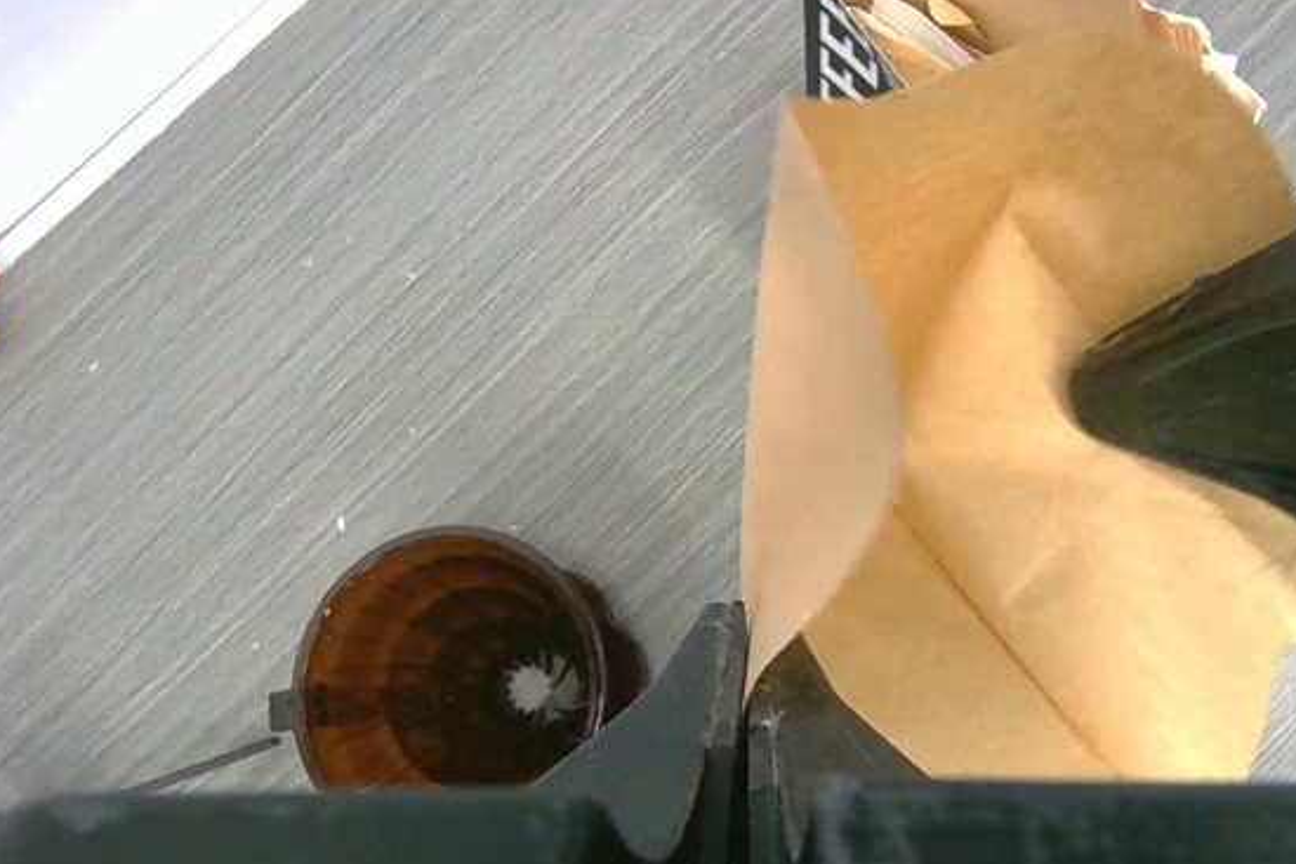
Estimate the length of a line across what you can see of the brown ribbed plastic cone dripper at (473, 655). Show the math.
True size ≈ 12.2 cm
Edge pixels: (300, 661), (639, 651)
Apparent size = √((639 - 300)² + (661 - 651)²) = 339 px
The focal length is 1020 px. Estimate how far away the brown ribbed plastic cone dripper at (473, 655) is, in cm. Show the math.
Depth = focal length × true size / apparent size = 1020 × 12.2 / 339 = 36.7 cm
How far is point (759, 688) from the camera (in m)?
0.110
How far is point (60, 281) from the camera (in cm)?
46.8
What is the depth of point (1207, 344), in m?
0.115
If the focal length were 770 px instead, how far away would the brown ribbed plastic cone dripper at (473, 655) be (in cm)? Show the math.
Depth = focal length × true size / apparent size = 770 × 12.2 / 339 = 27.7 cm
